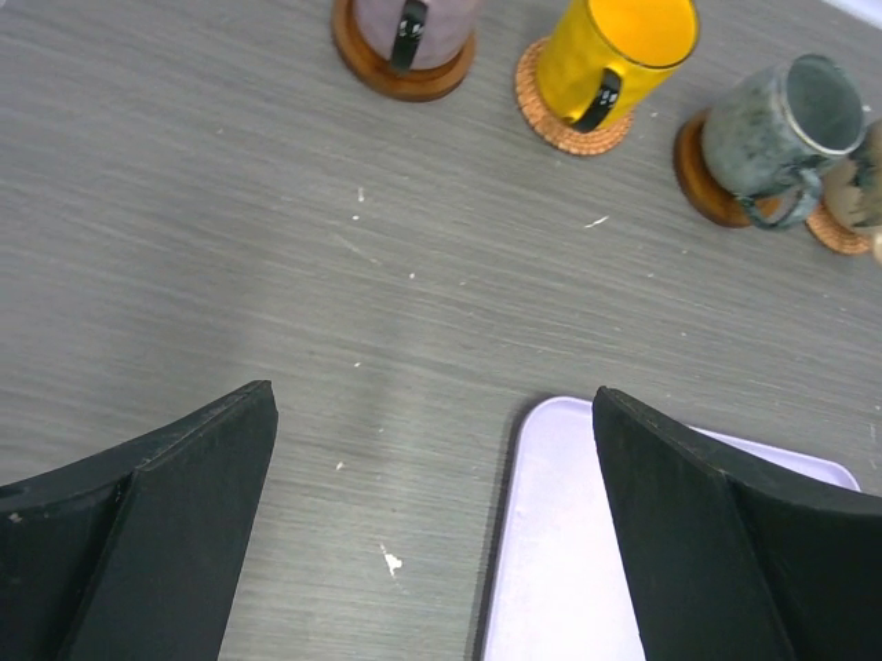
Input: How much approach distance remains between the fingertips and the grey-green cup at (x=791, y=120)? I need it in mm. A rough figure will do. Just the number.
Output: 265
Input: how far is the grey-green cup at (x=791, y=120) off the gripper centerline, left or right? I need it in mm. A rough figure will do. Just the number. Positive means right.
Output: 242
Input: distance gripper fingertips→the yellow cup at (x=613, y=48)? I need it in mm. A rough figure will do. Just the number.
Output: 297
